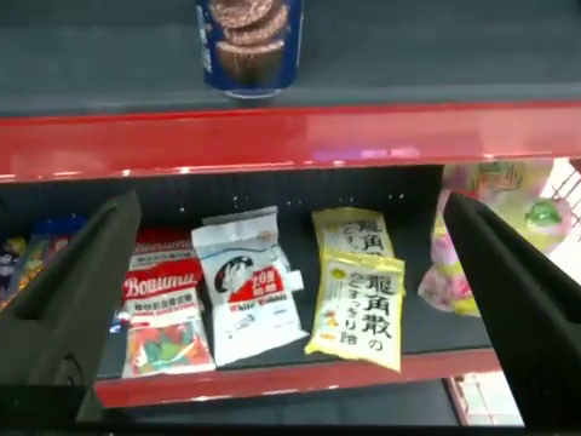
[request] How far does the camera sit from point (249, 309) in meters?
[reply] Around 0.583 metres.
[request] In this photo, does the red lip at pixel (262, 144) lie less than 0.1 metres from the point the shot was taken from? (yes/no)
[reply] no
[request] Relative to the camera, is point (557, 116) farther off than point (288, 333)? (yes/no)
[reply] no
[request] I'd like to know the distance between point (343, 148) and the blue can at pixel (251, 49). [meters]
[reply] Roughly 0.087 metres in a straight line.
[request] distance from point (557, 116) to point (386, 81) in meters?
[reply] About 0.121 metres apart.
